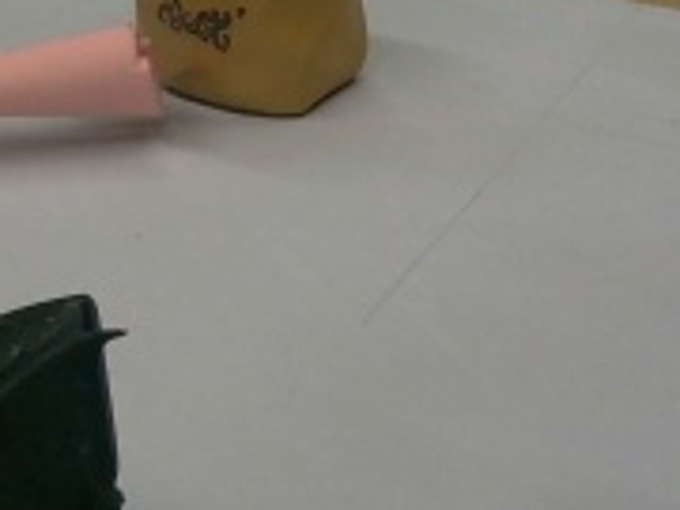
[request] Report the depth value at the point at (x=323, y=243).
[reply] about 9.3 in
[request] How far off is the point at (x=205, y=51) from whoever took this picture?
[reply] about 11.6 in
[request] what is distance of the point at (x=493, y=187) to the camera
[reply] about 10.2 in
